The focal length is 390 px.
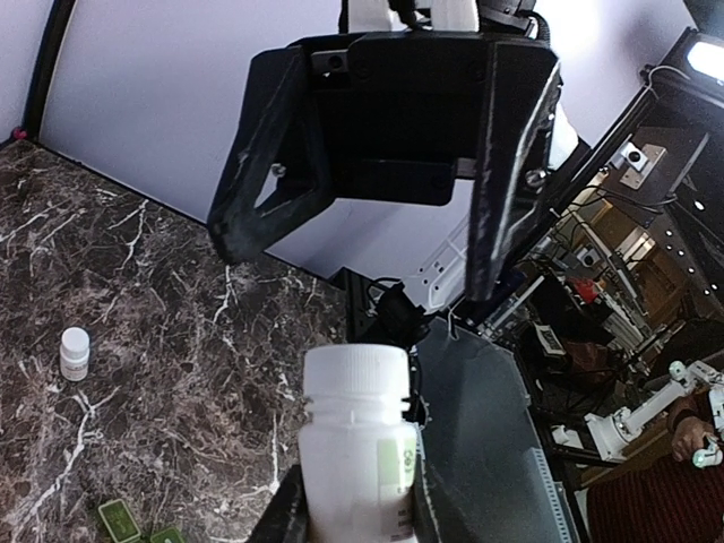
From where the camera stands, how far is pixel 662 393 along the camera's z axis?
2.474 feet

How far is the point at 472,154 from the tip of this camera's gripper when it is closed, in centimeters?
11.9

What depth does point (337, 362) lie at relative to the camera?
3.29 inches

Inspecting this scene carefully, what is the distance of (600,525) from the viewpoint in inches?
28.90

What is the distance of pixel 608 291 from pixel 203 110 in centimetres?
427.0

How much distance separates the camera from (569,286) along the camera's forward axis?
11.275 feet

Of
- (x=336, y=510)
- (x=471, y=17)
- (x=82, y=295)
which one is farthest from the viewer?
(x=82, y=295)

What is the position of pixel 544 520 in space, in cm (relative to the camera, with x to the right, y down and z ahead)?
(36.1, 46.4, 56.5)

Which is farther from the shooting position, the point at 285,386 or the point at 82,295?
the point at 285,386

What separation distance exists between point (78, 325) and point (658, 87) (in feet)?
3.375

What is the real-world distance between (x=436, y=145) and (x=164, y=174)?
2.196 feet

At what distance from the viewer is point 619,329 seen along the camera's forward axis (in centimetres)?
334.6

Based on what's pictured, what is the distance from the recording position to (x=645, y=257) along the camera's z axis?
11.893 feet

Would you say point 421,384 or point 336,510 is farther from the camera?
point 421,384

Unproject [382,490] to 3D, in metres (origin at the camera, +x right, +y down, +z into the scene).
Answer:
(0.006, 0.046, 0.073)

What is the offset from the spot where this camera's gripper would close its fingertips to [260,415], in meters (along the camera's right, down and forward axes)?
(-0.116, 0.122, 0.359)

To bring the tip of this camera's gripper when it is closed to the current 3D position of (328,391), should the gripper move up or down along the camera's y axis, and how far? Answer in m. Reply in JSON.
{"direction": "up", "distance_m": 0.028}

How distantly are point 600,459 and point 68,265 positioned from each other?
120.3cm

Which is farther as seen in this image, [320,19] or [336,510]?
[320,19]

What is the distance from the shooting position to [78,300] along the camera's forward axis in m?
0.400

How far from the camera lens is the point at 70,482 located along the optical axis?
0.259 metres

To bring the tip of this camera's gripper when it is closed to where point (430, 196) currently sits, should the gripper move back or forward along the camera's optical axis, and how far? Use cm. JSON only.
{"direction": "forward", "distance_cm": 5.9}

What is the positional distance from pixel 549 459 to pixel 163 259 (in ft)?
2.823

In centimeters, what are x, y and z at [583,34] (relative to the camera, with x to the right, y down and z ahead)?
(42.0, -43.5, 52.8)

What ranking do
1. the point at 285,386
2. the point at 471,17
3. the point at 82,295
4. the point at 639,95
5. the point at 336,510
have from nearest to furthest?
the point at 336,510, the point at 471,17, the point at 82,295, the point at 285,386, the point at 639,95

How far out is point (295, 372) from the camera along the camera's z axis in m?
0.537

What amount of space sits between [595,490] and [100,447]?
1.175 meters
